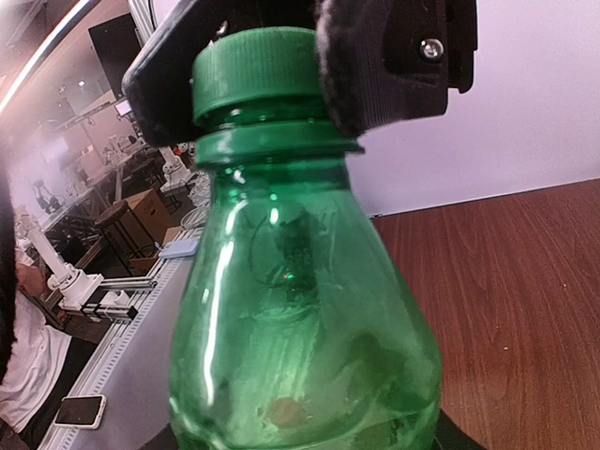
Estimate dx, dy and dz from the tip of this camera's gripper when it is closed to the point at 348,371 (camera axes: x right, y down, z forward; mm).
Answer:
(5, -32, -47)

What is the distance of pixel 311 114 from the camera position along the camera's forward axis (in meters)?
0.055

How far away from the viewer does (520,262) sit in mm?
448

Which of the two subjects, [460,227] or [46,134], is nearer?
[460,227]

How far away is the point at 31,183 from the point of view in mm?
2211

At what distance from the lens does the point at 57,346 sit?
0.740 metres

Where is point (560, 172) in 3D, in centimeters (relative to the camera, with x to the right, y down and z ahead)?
(60.4, -12.1, 57.6)

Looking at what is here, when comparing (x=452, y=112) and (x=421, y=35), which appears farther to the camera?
(x=452, y=112)

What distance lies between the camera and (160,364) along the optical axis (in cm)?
54.7

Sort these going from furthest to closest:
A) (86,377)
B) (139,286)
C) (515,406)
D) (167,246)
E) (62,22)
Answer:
1. (62,22)
2. (167,246)
3. (139,286)
4. (86,377)
5. (515,406)

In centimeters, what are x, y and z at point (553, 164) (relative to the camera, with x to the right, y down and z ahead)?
(57.8, -13.6, 57.3)

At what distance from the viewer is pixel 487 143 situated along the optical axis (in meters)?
0.593

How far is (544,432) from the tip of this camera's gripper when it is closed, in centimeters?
36.3

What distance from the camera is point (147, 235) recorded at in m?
2.467

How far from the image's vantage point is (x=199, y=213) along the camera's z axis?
3.384 feet

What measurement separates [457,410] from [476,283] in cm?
21.5

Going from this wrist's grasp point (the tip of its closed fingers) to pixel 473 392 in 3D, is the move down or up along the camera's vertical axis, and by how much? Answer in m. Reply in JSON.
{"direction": "down", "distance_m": 0.159}

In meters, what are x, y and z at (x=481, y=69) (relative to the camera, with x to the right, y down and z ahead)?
(0.348, -0.302, 0.510)

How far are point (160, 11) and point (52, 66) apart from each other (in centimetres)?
305.1

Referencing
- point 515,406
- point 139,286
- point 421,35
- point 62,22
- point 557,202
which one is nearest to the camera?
point 421,35

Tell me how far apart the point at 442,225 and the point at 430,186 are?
11.9 cm

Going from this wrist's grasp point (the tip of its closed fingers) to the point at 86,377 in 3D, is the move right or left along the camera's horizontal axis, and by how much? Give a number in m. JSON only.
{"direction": "left", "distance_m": 0.519}

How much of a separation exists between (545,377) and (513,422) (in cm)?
7.4

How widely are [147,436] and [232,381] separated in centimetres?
55.6

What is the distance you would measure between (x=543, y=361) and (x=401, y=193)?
1.577 feet

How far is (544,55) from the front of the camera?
452mm

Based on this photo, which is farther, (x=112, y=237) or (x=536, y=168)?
(x=112, y=237)
